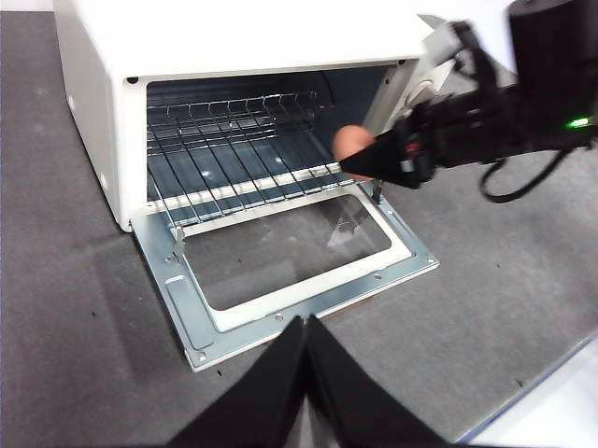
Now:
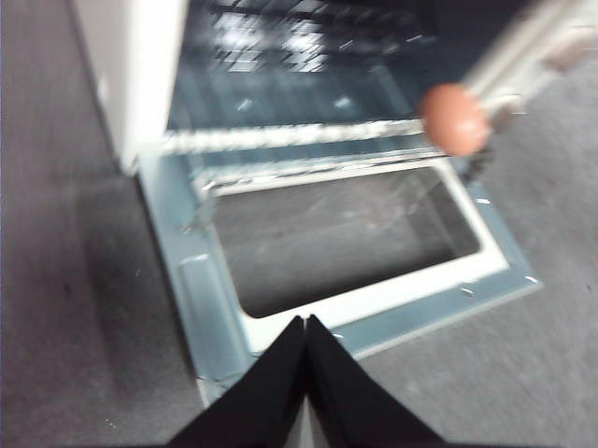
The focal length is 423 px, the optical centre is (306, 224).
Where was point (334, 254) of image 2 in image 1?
[282, 267]
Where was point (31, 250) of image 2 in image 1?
[67, 293]
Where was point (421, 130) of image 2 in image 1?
[338, 170]
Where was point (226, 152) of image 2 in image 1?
[193, 205]
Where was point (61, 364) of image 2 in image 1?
[96, 361]
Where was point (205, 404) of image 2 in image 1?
[196, 376]
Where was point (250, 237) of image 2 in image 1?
[218, 264]
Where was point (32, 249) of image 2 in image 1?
[67, 292]
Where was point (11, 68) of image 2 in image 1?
[37, 177]
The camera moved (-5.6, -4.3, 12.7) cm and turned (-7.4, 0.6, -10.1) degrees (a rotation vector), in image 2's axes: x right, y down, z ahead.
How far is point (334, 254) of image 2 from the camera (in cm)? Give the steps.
Match in image 1: (282, 267)
Lens distortion: small
Without the rotation = (282, 267) rotated by (7.4, -0.6, 10.1) degrees = (275, 207)
Parallax in x = 275 - 334 = -59 px
Pixels from centre = 275 - 306 = -31 px
Depth = (focal length * move right - pixels from centre * move ahead) / parallax = (423 * (-5.6) - (-31) * 12.7) / (-59) = (-2368.8 - (-393.7)) / (-59) = -1975.1 / (-59) = 33.5 cm
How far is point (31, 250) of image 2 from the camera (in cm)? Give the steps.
Match in image 1: (67, 293)
Lens distortion: small
Without the rotation = (67, 293) rotated by (7.4, -0.6, 10.1) degrees = (59, 195)
Parallax in y = 195 - 250 = -55 px
Pixels from centre = 195 - 224 = -29 px
Depth = (focal length * move down - pixels from centre * move ahead) / parallax = (423 * (-4.3) - (-29) * 12.7) / (-55) = (-1818.9 - (-368.3)) / (-55) = -1450.6 / (-55) = 26.4 cm
